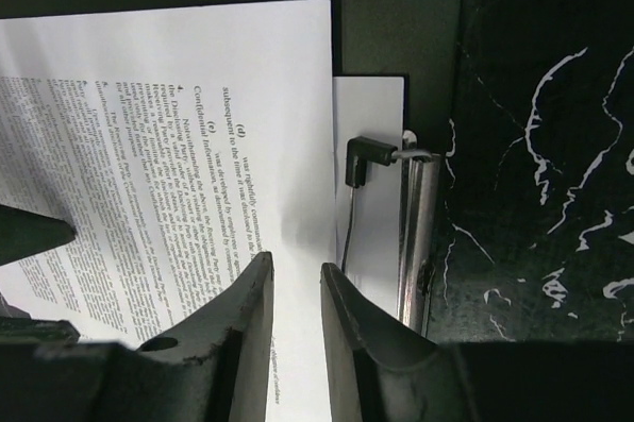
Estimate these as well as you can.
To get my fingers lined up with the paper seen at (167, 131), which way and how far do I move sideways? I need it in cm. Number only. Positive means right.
-5

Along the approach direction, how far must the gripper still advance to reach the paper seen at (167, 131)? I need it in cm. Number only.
5

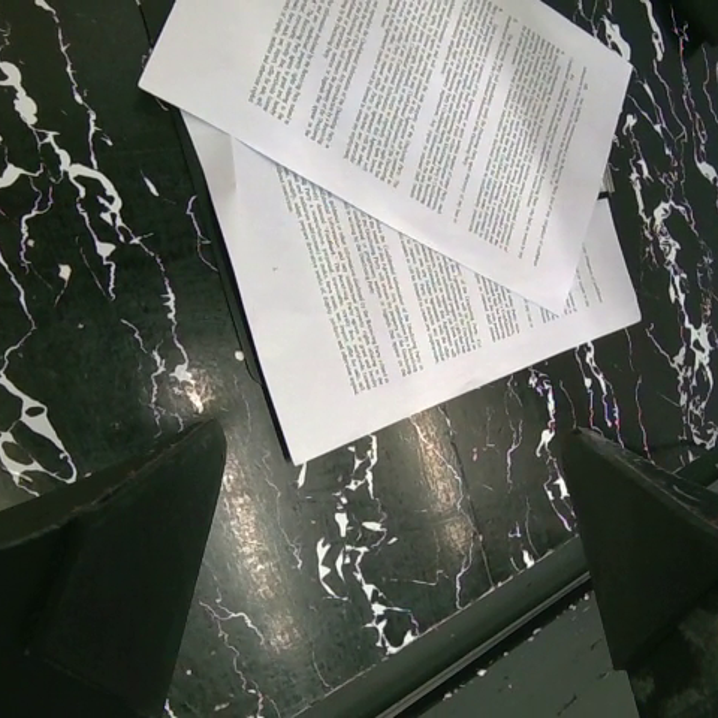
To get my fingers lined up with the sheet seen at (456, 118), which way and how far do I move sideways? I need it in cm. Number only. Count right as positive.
3

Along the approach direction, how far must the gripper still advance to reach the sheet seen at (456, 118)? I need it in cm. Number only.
29

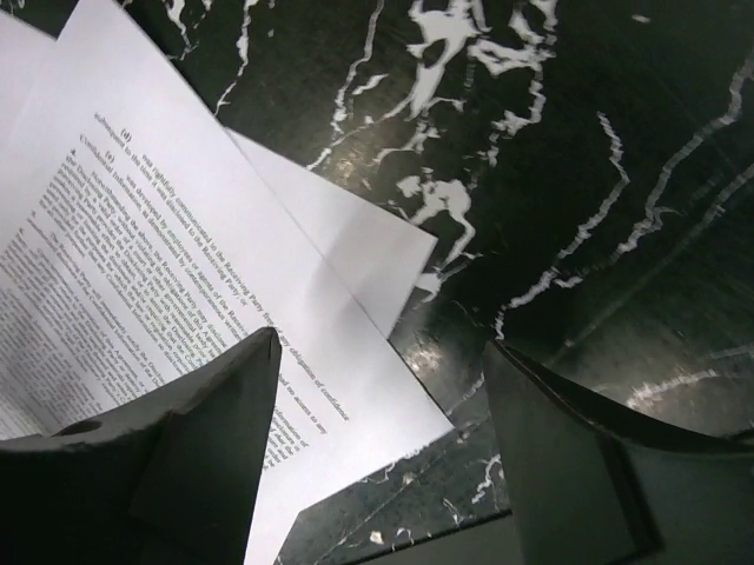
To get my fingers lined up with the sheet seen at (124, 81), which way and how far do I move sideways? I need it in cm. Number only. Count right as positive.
-10

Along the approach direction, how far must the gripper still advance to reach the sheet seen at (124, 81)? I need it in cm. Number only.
10

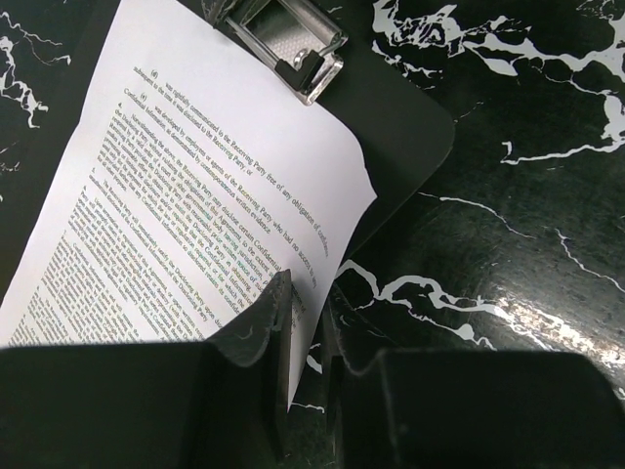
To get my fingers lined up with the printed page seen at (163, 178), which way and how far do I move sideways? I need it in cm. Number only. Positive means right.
-9

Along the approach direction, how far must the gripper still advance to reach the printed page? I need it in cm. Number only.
9

